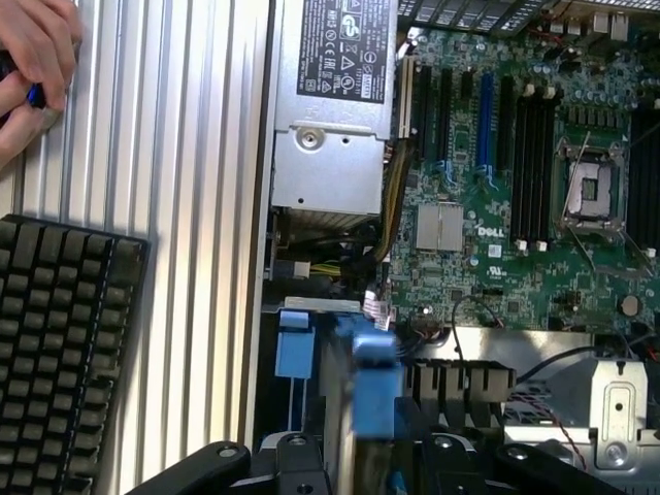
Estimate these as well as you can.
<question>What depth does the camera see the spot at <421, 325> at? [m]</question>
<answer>0.375</answer>
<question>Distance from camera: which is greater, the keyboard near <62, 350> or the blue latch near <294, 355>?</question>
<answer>keyboard</answer>
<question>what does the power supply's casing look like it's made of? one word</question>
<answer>Metal</answer>
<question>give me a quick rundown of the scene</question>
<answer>An open Dell computer case fills the right side, with a green motherboard, a metal power supply and some blue plastic parts below it. To the left is a ridged, light-colored surface with a dark keyboard on it and a person's hand at the upper left. The dark gripper reaches in from the bottom edge.</answer>
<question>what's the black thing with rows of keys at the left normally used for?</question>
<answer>It's a keyboard, used for typing input into a computer.</answer>
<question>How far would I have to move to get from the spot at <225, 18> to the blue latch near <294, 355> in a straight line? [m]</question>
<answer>0.331</answer>
